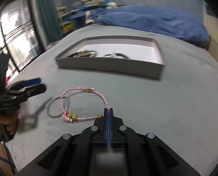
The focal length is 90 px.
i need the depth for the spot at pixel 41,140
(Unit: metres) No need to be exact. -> 0.09 metres
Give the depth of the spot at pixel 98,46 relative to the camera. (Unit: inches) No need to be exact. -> 13 inches
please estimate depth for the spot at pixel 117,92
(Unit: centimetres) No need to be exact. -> 15 centimetres
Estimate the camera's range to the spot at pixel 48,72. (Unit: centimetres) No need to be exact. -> 24 centimetres
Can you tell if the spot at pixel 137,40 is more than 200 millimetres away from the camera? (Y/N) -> Y
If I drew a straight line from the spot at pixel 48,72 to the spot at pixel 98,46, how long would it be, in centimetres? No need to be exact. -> 21 centimetres
